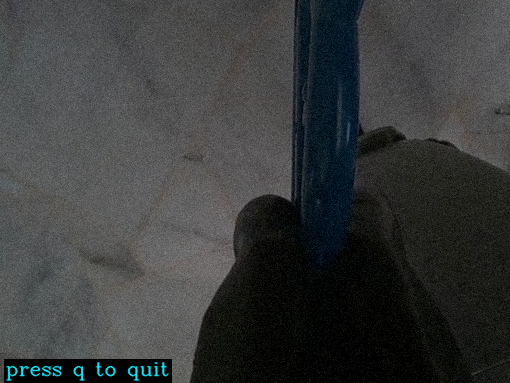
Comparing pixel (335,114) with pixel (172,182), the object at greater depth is pixel (172,182).
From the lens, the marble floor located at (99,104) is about 66.3 centimeters away.
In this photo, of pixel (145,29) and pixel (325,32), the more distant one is pixel (145,29).
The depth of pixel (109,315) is 75.9 centimeters.
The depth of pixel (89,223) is 72.0 centimeters.
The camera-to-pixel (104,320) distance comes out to 76.4 centimeters.
